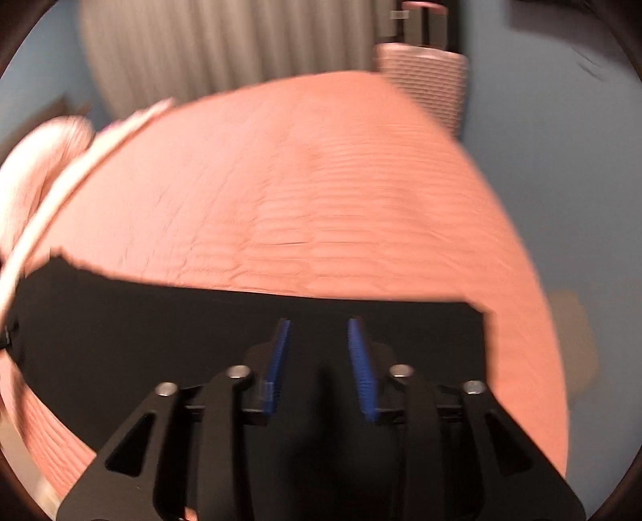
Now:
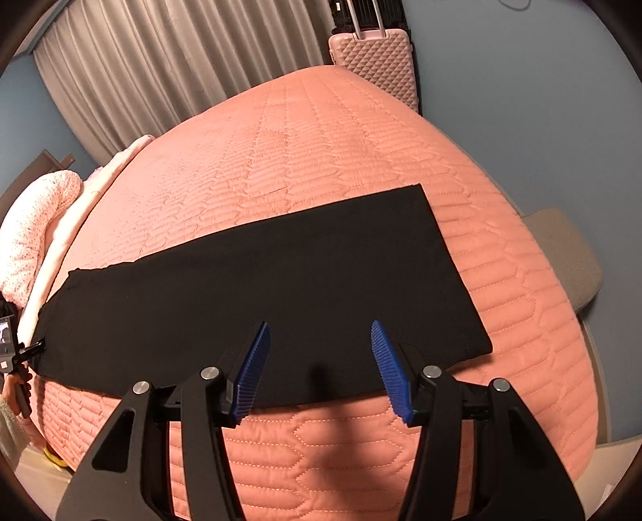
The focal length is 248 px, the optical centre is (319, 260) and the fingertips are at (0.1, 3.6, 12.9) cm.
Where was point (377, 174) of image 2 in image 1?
[428, 262]
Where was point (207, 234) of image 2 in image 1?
[193, 285]
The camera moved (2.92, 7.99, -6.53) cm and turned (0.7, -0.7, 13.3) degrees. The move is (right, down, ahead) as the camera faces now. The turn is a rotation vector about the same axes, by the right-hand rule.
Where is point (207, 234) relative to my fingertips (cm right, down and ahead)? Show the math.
In image 1: (193, 285)
Lens distortion: too large to triangulate
Estimated depth ≈ 26.5 cm
Right of the camera ≈ -13.0 cm
Down from the camera ≈ -3.0 cm
Offset = (right, down, depth) - fingertips = (-13.0, -3.0, 26.5) - (0.1, 3.6, 12.9) = (-13.1, -6.6, 13.6) cm
Would closing now pinch that exact spot? no
